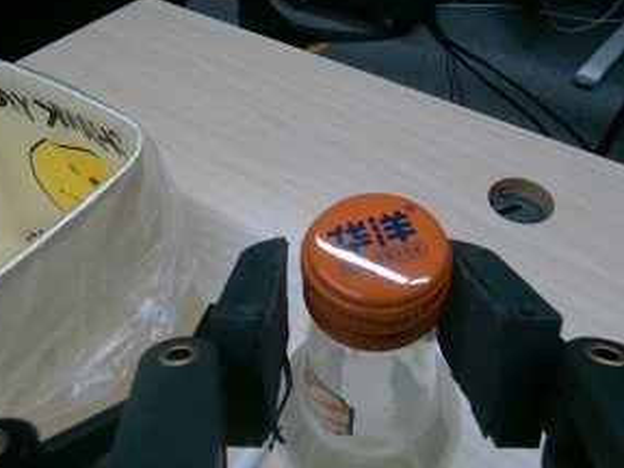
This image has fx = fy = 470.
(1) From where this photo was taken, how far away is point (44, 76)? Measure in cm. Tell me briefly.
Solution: The range from the camera to point (44, 76) is 24.9 cm.
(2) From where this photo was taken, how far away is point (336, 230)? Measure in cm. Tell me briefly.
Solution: The range from the camera to point (336, 230) is 9.2 cm.
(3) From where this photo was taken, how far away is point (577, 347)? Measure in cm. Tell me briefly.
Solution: The range from the camera to point (577, 347) is 6.8 cm.
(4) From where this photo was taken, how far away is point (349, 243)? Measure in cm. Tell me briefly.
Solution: The range from the camera to point (349, 243) is 9.0 cm.
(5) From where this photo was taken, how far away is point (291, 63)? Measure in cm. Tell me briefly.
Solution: The range from the camera to point (291, 63) is 50.7 cm.
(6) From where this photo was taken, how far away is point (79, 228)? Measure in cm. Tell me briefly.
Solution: The range from the camera to point (79, 228) is 18.6 cm.
